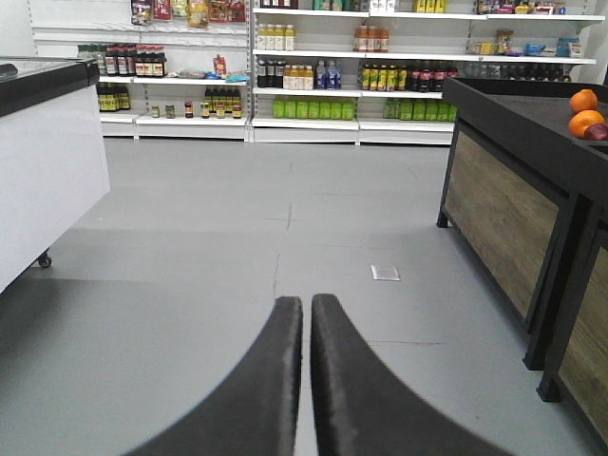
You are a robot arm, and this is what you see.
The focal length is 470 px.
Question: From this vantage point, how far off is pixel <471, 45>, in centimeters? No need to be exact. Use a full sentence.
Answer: The z-distance from the camera to pixel <471, 45> is 406 centimeters.

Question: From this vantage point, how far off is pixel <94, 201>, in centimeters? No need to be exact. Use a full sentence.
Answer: The z-distance from the camera to pixel <94, 201> is 181 centimeters.

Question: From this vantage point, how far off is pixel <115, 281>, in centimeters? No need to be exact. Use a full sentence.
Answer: The z-distance from the camera to pixel <115, 281> is 193 centimeters.

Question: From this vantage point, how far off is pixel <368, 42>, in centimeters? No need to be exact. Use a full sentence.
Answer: The z-distance from the camera to pixel <368, 42> is 386 centimeters.

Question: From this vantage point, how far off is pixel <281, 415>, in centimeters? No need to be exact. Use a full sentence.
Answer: The z-distance from the camera to pixel <281, 415> is 7 centimeters.

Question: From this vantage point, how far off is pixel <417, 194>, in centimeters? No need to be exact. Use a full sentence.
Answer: The z-distance from the camera to pixel <417, 194> is 295 centimeters.

